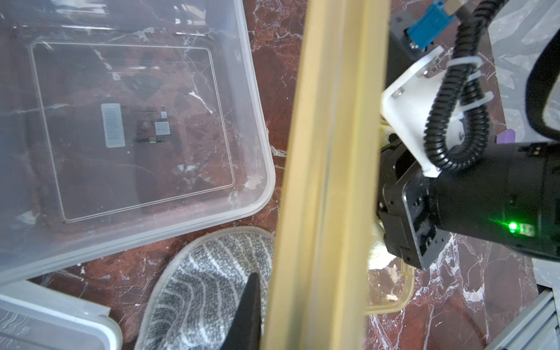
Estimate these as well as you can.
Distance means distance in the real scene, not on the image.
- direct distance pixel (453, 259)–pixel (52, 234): 49.5 centimeters
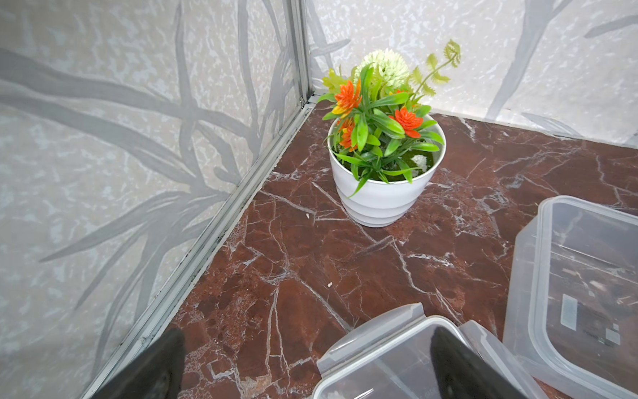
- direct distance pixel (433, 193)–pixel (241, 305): 31.0 centimeters
